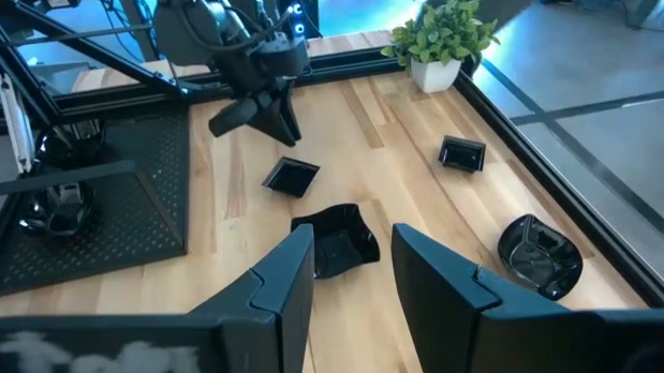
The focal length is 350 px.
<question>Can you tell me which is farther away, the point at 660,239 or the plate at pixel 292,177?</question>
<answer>point at 660,239</answer>
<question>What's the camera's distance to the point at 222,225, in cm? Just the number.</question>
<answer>45</answer>
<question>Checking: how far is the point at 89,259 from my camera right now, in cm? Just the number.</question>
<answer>42</answer>
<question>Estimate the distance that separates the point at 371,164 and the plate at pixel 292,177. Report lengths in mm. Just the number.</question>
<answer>120</answer>
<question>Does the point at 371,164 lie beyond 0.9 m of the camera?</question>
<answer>nope</answer>
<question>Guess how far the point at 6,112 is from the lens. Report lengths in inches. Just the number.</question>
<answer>20</answer>
